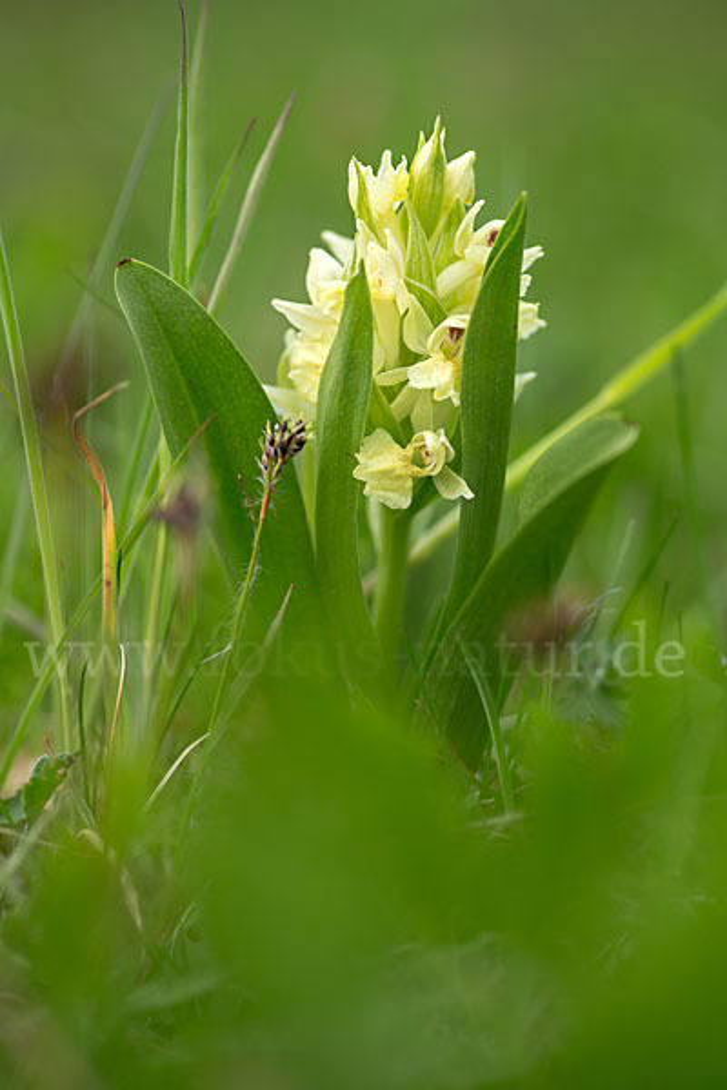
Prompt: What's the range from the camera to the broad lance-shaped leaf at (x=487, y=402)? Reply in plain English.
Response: The camera sees the broad lance-shaped leaf at (x=487, y=402) at a depth of 24.3 centimeters.

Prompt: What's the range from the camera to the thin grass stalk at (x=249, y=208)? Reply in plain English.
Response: The camera sees the thin grass stalk at (x=249, y=208) at a depth of 28.0 centimeters.

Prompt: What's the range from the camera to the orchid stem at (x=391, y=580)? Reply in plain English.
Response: The camera sees the orchid stem at (x=391, y=580) at a depth of 27.5 centimeters.

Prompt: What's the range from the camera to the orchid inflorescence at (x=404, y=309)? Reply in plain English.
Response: The camera sees the orchid inflorescence at (x=404, y=309) at a depth of 25.0 centimeters.

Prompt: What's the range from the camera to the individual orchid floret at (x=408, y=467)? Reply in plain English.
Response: The camera sees the individual orchid floret at (x=408, y=467) at a depth of 24.7 centimeters.

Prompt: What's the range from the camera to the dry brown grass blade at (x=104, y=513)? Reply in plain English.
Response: The camera sees the dry brown grass blade at (x=104, y=513) at a depth of 24.8 centimeters.

